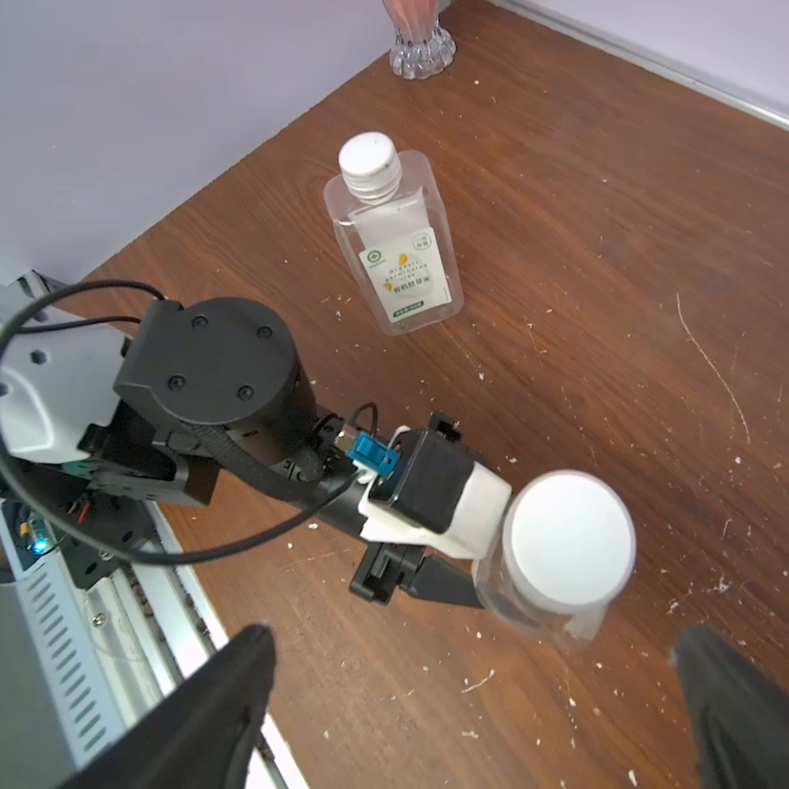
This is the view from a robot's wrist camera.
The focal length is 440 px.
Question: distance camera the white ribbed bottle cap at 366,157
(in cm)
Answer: 30.2

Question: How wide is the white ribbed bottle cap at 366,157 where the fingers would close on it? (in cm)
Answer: 3.9

